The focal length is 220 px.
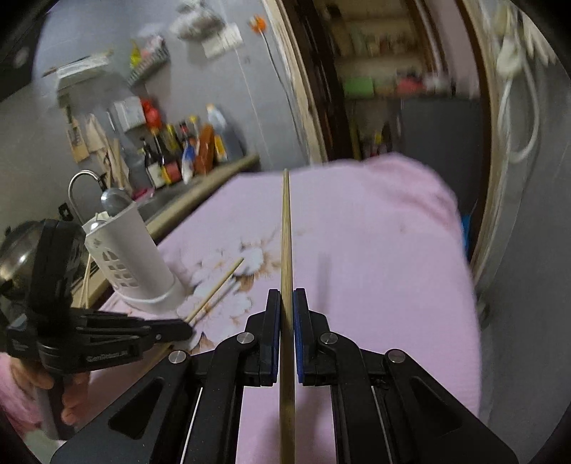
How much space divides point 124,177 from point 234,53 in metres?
0.682

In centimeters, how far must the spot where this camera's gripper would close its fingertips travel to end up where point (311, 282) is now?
9.2

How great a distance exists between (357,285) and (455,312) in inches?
3.81

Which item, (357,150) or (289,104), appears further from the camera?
(357,150)

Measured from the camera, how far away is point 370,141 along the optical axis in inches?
65.12

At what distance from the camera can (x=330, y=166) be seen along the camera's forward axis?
431mm

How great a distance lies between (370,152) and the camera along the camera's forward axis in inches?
62.18

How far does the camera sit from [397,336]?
0.138 metres

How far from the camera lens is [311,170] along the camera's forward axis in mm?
449

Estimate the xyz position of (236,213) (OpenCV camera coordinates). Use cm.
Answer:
(-8.7, -4.6, 39.8)

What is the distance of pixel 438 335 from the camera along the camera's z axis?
123mm

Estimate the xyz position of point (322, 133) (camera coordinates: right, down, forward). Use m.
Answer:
(0.146, -0.396, 0.757)

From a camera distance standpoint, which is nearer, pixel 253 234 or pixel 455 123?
pixel 253 234

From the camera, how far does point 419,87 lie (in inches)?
42.29

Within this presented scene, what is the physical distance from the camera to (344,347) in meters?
0.073

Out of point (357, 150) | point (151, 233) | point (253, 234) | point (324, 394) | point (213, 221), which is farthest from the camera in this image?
point (357, 150)

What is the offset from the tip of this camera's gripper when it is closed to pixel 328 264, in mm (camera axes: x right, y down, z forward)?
(47, -8, 102)

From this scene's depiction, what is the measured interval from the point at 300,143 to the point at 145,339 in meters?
0.774

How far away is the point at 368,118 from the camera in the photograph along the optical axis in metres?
1.650

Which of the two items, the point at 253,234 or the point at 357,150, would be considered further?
the point at 357,150

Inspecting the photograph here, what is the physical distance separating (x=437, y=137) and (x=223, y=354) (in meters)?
1.162

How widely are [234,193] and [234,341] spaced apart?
0.434 metres

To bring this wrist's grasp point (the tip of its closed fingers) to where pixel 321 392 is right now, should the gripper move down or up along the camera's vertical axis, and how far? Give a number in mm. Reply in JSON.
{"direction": "down", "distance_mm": 70}

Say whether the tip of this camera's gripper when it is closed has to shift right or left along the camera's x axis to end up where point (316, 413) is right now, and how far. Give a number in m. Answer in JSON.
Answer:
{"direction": "right", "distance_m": 0.021}

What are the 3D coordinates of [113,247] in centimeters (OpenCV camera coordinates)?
(-18.7, 1.0, 18.8)

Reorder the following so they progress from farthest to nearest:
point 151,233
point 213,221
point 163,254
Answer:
point 151,233 → point 213,221 → point 163,254

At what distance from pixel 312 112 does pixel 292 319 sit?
76.1cm
